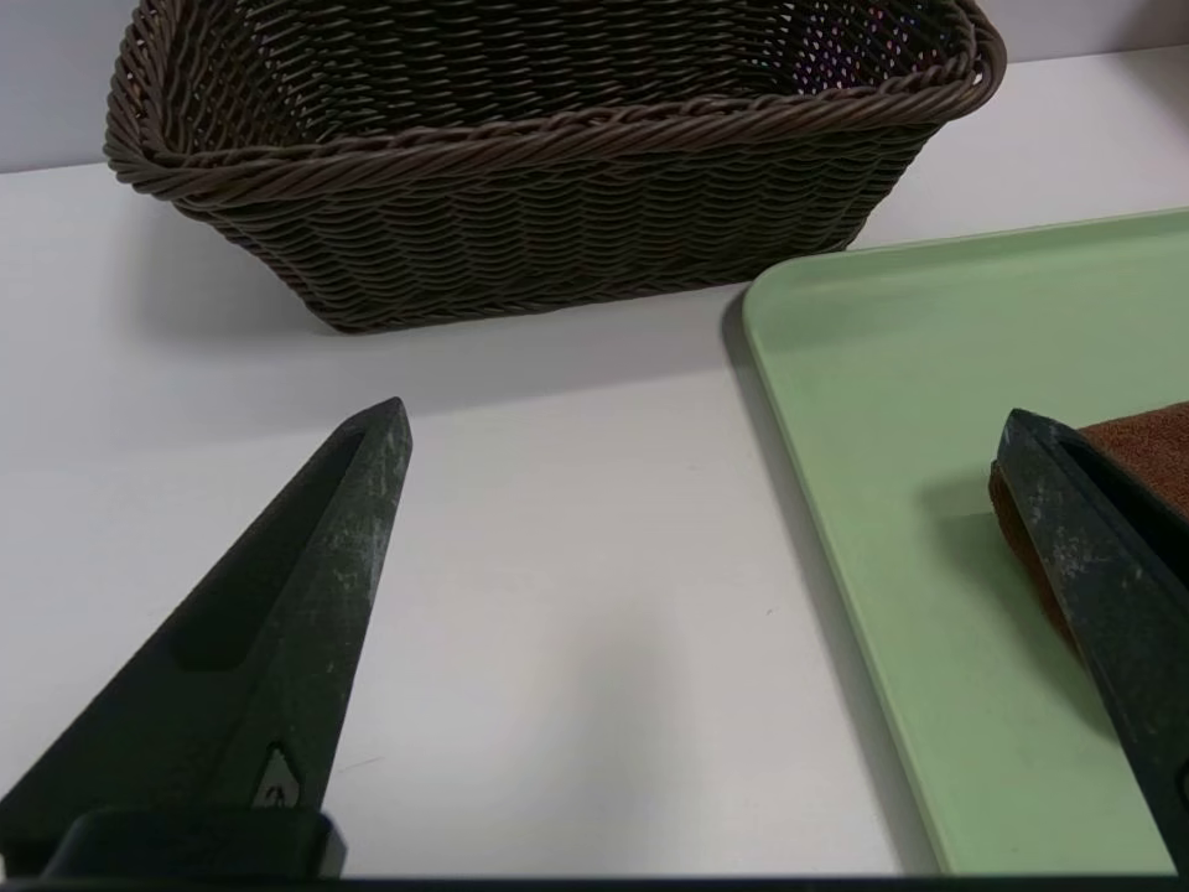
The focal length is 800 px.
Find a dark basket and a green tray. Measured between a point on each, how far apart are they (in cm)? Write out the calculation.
Dark basket: at (470, 159), depth ≈ 24.0 cm
Green tray: at (1064, 320), depth ≈ 32.6 cm
Gap in the image plane ≈ 22.8 cm
Depth gap = 32.6 - 24.0 = 8.6 cm
Total distance = √(gap in the image plane² + depth gap²) = √(22.8² + 8.6²) = 24.4 cm
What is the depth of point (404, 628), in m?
0.252
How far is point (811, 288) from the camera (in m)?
0.336
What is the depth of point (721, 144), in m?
0.252
